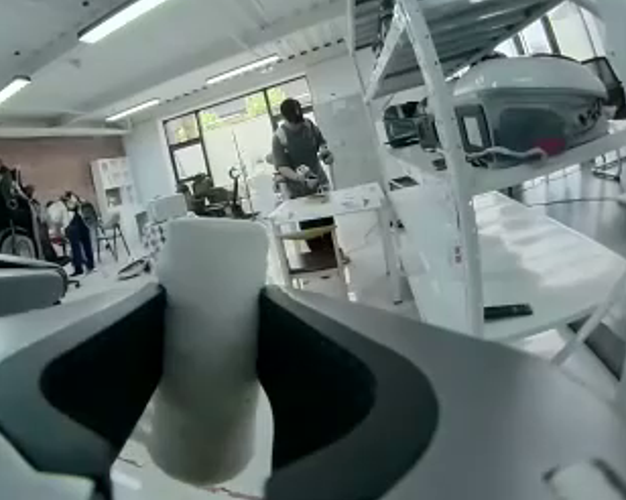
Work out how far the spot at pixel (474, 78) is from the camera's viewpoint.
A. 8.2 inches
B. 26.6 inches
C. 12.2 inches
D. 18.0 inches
B
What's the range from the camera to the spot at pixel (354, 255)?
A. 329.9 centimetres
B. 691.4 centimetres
A
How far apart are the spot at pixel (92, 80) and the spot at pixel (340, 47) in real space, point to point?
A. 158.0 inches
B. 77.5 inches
A
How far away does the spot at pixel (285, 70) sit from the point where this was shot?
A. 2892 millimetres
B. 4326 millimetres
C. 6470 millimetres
B
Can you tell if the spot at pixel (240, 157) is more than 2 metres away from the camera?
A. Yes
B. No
A
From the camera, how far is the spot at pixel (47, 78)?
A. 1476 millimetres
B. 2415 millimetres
B
